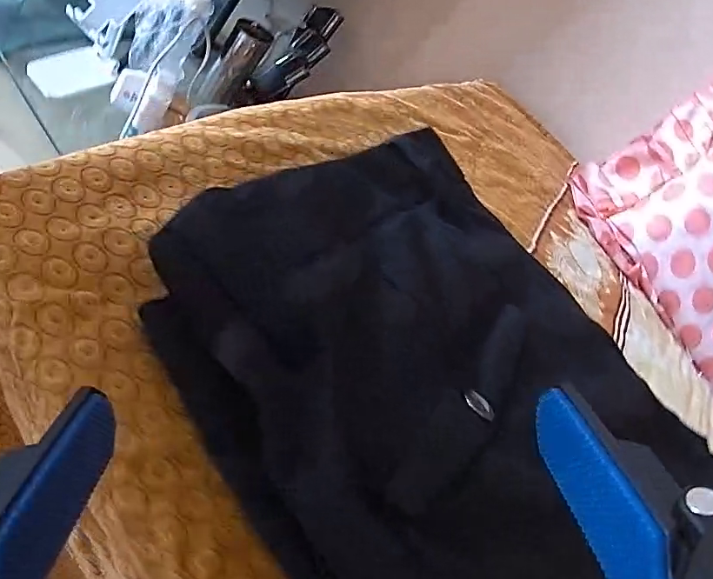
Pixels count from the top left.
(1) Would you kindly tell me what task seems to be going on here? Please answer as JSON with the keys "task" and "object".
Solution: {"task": "handling or folding fabric", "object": "black cloth item"}
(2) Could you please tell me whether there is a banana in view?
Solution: No, there is no banana in view.
(3) Would you say the point at (123, 24) sits under 40 centimetres away from the camera?
Solution: No
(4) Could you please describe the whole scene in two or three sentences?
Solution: A dark, folded piece of fabric with a small shiny metallic detail lies on a golden-brown patterned cover, with two blue gripper jaws at the lower edges of the view. To the right is a pink and white polka-dot fabric item, and in the upper left background there are a white cable, some clear plastic and a few dark objects near a glassy surface.
(5) Of the gold patterned bedcover at (28, 270) and the point at (65, 503), which is a longer way from the camera?
Solution: The gold patterned bedcover at (28, 270) is the farther one.
(6) Identify whichever of the point at (362, 276) and the point at (295, 351) lies farther from the camera.
Solution: The point at (362, 276), I'd say.
